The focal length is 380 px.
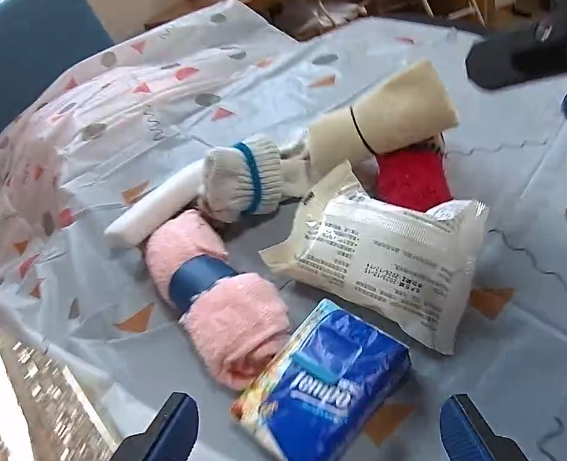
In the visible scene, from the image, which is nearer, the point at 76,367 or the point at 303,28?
the point at 76,367

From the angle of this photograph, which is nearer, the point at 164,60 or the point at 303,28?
the point at 164,60

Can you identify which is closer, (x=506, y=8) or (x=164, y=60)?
(x=164, y=60)

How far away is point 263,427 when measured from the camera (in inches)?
5.86

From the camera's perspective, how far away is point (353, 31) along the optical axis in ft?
1.522

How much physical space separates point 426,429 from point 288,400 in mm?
66

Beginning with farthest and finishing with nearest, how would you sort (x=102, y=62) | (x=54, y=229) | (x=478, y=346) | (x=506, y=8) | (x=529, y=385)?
1. (x=506, y=8)
2. (x=102, y=62)
3. (x=54, y=229)
4. (x=478, y=346)
5. (x=529, y=385)

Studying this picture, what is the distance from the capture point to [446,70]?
1.135 feet

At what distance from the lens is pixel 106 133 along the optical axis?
0.380m

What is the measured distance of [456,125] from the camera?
211 millimetres

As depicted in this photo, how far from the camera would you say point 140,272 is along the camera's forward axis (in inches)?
11.12

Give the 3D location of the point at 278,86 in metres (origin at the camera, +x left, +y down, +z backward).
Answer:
(0.008, -0.163, -0.410)

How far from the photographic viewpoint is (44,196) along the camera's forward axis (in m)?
0.412

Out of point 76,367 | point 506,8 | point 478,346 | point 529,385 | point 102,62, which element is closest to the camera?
point 529,385

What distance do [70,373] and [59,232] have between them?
0.768ft

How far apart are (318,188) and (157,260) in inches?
4.24

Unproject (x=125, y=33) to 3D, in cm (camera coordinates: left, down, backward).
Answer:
(51.1, -64.8, -103.2)

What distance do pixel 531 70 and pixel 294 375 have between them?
5.92 inches

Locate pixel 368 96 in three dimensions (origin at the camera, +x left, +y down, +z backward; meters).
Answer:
(-0.054, -0.091, -0.241)

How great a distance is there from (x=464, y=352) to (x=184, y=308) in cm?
15.3

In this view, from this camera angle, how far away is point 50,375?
0.174 meters

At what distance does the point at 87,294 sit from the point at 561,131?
0.403 m

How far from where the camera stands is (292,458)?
0.450 ft
